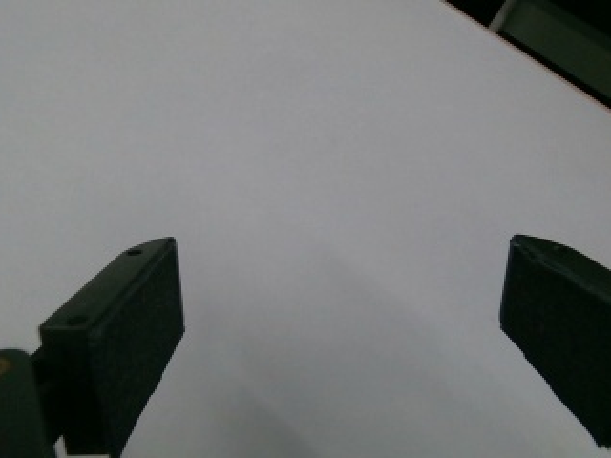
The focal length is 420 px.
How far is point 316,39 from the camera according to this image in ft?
0.956

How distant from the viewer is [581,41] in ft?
4.731

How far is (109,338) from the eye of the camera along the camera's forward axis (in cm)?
6.5

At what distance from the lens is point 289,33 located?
28.5 cm

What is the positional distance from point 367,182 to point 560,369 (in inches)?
6.15

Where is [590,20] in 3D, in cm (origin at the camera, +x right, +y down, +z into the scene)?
(103.1, -75.6, 148.4)

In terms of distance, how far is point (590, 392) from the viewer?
0.072 m

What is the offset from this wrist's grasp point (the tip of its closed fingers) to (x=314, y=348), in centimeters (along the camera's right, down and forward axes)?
(-0.6, 4.1, 5.1)

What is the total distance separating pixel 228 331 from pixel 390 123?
17.0 centimetres

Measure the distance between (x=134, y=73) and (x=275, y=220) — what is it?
113 millimetres

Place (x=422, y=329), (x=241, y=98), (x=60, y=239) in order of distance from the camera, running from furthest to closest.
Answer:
(x=241, y=98) > (x=422, y=329) > (x=60, y=239)

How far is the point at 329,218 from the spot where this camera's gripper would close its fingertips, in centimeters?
9.1

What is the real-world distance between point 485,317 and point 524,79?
10.17 inches

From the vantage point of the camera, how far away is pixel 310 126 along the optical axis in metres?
0.236

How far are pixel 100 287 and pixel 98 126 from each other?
0.145 meters

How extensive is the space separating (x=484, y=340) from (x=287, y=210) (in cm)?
10.9

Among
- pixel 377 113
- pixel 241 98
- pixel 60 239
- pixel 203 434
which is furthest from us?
pixel 377 113

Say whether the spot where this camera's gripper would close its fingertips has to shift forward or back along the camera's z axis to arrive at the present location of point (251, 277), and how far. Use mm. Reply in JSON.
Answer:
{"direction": "forward", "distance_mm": 60}

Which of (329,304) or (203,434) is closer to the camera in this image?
(203,434)

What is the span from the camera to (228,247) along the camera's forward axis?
177mm

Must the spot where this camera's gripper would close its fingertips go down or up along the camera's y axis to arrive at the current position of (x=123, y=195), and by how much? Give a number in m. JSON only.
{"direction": "up", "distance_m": 0.021}

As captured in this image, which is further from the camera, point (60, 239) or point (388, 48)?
point (388, 48)

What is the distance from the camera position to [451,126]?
281mm

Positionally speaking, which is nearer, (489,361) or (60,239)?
(60,239)

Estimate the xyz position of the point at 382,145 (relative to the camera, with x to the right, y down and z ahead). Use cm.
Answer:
(4.6, -4.9, 24.7)

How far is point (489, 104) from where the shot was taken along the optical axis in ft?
1.035

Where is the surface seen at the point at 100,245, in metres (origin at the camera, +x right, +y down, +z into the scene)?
(-0.080, 0.006, 0.161)
